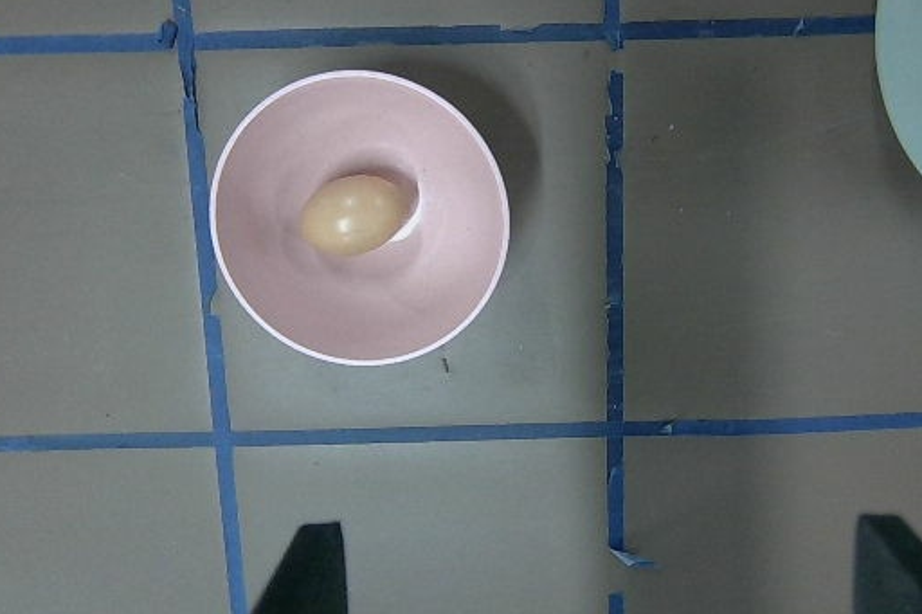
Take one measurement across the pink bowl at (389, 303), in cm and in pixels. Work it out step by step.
Physical span ≈ 14.9 cm
Opposite edges: (211, 217), (508, 217)
Span in pixels = 508 − 211 = 297 px
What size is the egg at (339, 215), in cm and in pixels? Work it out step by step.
Physical span ≈ 5.7 cm
Opposite edges: (301, 215), (407, 215)
Span in pixels = 407 − 301 = 106 px
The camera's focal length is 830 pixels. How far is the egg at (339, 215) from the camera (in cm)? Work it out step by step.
Depth = focal length × physical span ÷ span in pixels = 830 × 5.7 ÷ 106 = 44.6 cm
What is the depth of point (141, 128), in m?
0.472
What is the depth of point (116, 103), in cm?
46.8
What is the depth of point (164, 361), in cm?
50.0
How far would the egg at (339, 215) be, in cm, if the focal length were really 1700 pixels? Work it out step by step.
Depth = focal length × physical span ÷ span in pixels = 1700 × 5.7 ÷ 106 = 91.4 cm
